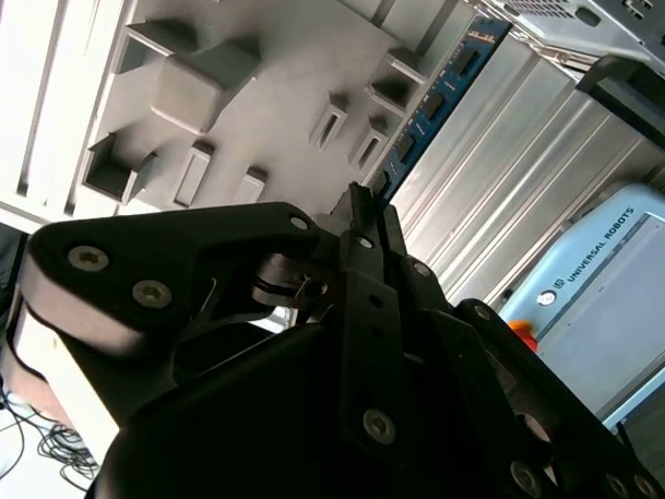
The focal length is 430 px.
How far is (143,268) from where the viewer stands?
8.0 cm

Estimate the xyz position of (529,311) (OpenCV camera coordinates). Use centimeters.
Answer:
(18.4, 5.8, 40.3)

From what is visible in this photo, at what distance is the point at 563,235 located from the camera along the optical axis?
37.0cm

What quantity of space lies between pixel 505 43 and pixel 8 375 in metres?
0.350

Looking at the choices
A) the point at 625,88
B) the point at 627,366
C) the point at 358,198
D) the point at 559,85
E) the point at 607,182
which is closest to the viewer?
the point at 358,198

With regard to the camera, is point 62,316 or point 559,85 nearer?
point 62,316

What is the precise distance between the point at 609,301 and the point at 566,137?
17.0 cm

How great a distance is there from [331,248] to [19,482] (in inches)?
90.07

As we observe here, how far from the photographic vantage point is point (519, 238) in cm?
40.7

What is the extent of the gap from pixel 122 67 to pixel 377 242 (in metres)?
0.253

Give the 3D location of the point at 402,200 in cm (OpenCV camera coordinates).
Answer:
(6.2, -4.4, 38.5)

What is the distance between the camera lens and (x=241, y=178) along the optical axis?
366 mm

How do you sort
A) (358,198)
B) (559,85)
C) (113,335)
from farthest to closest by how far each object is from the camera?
(559,85)
(358,198)
(113,335)

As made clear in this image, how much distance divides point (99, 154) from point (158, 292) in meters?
0.305

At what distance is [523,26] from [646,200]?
188mm

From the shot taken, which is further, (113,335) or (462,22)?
(462,22)

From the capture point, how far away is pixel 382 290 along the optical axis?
102mm

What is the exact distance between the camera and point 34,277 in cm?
7.2

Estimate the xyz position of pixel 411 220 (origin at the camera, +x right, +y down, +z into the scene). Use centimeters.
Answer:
(7.2, -2.7, 39.6)

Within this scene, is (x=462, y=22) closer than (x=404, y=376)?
No

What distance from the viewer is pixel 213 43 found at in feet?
1.022

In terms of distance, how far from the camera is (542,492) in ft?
0.223

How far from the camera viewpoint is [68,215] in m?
0.392
